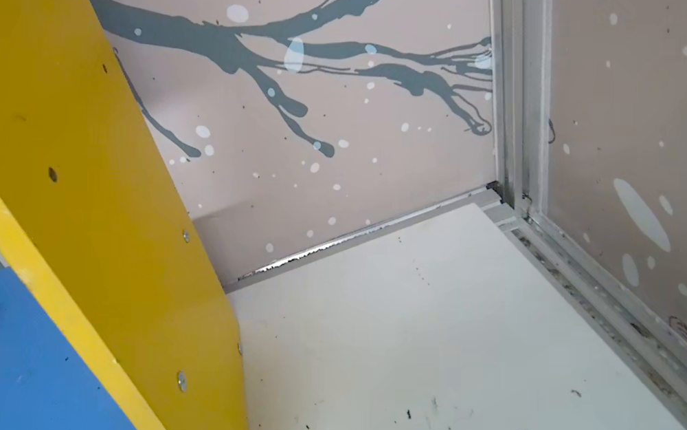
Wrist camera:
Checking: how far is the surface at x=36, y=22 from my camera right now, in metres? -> around 0.196 m
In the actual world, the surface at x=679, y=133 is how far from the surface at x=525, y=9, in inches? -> around 6.4 in
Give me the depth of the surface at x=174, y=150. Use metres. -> around 0.457 m
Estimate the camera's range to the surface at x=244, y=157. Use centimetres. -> around 48.2 cm
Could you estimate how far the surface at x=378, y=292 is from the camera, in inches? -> around 18.1 in
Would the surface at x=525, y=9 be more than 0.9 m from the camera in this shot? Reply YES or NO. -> NO
